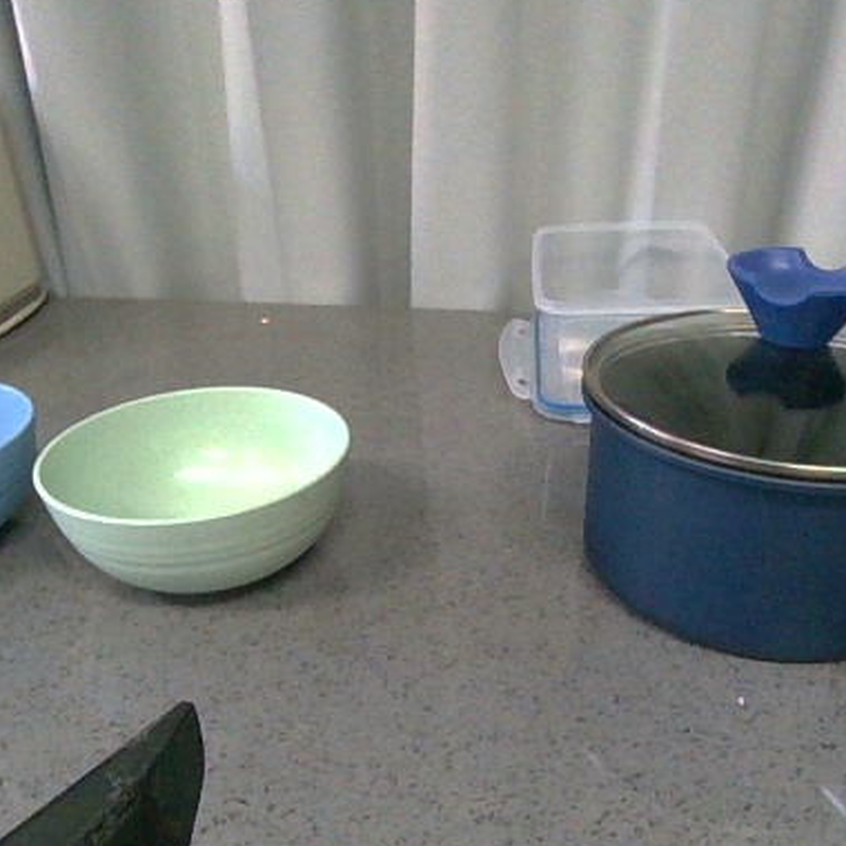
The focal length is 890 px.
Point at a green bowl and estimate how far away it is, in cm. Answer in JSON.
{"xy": [197, 490], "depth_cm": 43.0}
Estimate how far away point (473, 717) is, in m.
0.315
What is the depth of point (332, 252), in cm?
72.2
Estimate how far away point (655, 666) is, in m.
0.339
